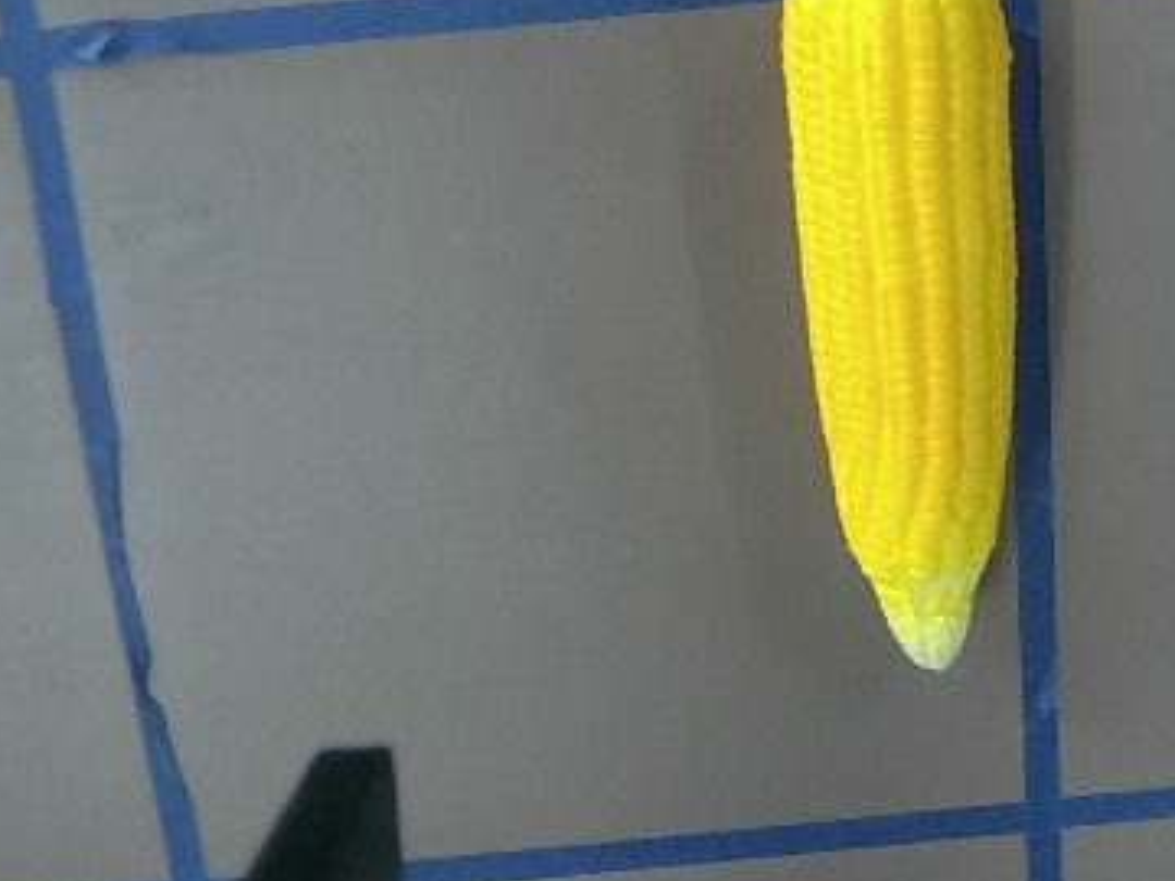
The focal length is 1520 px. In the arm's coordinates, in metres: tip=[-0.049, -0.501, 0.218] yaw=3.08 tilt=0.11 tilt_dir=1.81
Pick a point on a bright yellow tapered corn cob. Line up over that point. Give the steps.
Bright yellow tapered corn cob: at (895, 27)
Spot straight below the gripper: (762, 279)
Offset right in the picture ≈ 0.027 m
Offset up in the picture ≈ 0.066 m
Picture right, in the arm's axes = (cos(yaw), sin(yaw)) = (cos(3.08), sin(3.08)) = (-0.998, 0.062)
Picture up, in the arm's axes = (-sin(yaw), cos(yaw)) = (-0.062, -0.998)
Move = offset right · picture right + offset up · picture up = 0.027 · (-0.998, 0.062) + 0.066 · (-0.062, -0.998) = (-0.031, -0.064) m
New position = tip + move = (-0.049, -0.501) + (-0.031, -0.064) = (-0.080, -0.565) m
Length of the move = √((-0.031)² + (-0.064)²) = 0.071 m
Already lined up (within 0.02 m)? 0.071 ≥ 0.02, so no
